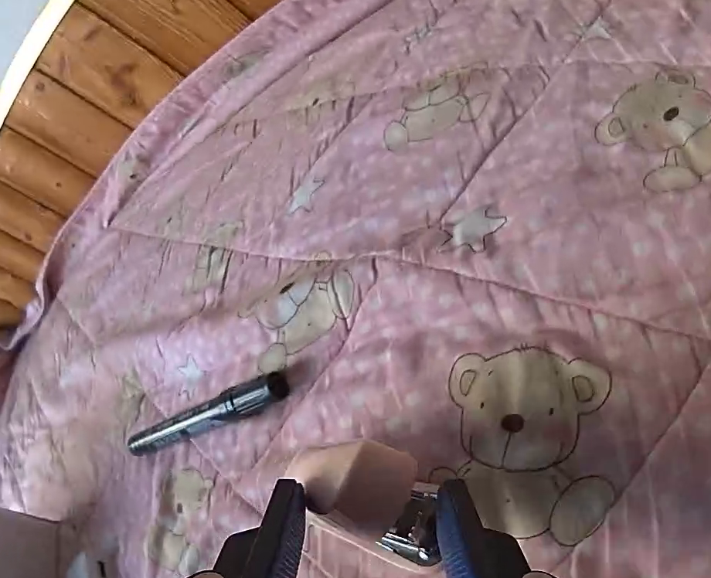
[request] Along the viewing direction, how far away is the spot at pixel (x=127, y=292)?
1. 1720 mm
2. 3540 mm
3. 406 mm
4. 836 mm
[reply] 3
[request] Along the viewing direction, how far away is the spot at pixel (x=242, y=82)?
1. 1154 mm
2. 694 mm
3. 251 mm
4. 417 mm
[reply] 4
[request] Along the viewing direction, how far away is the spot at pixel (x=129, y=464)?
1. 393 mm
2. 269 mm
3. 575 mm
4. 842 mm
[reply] 2
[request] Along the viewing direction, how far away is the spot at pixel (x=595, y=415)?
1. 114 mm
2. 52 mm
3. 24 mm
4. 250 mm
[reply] 1
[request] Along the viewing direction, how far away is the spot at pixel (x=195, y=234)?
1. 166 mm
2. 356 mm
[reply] 2
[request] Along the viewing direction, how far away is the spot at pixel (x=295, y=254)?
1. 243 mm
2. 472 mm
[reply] 1
